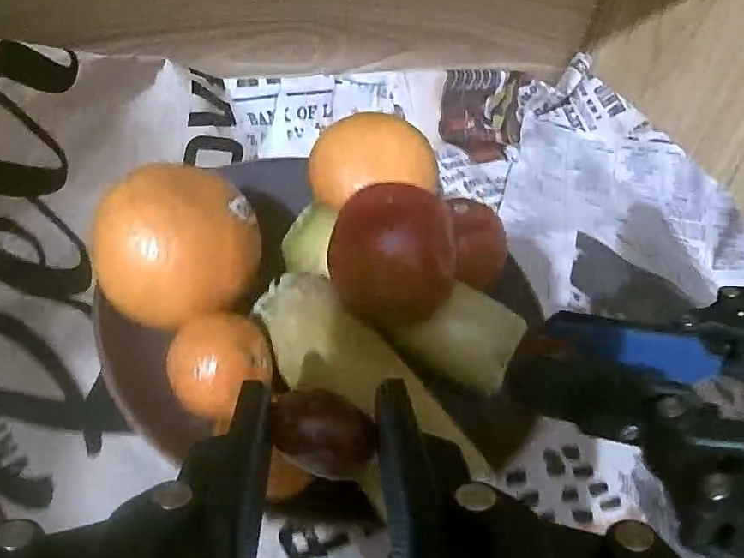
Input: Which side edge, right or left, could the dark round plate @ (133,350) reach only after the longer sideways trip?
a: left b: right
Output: b
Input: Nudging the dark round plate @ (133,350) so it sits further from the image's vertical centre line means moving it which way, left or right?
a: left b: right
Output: a
